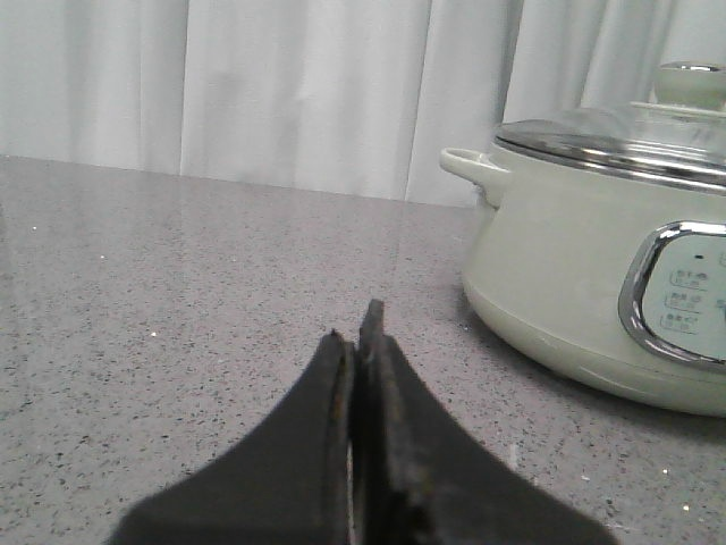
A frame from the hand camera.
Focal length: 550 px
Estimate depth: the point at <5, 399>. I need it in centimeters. 27
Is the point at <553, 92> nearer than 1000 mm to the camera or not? yes
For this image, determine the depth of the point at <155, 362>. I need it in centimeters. 32
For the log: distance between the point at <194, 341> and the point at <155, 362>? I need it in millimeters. 32
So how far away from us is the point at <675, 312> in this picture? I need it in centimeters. 28
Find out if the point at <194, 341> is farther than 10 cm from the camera yes
